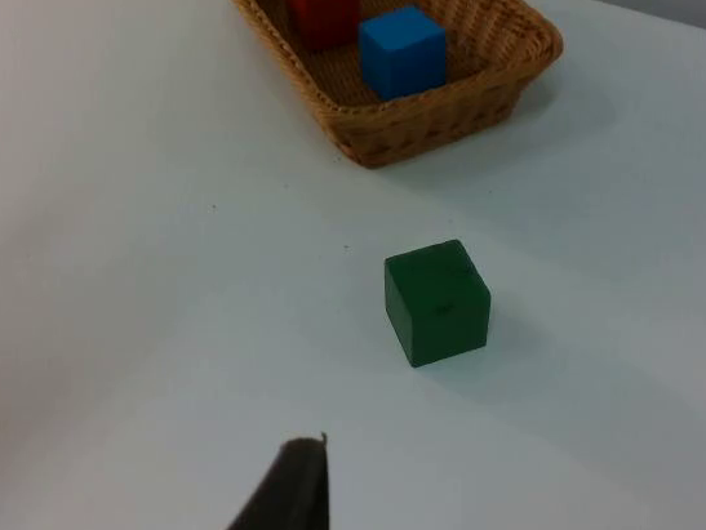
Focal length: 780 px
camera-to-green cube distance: 44 cm.
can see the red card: No.
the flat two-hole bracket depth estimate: Not in this picture.
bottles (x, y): No bottles visible.
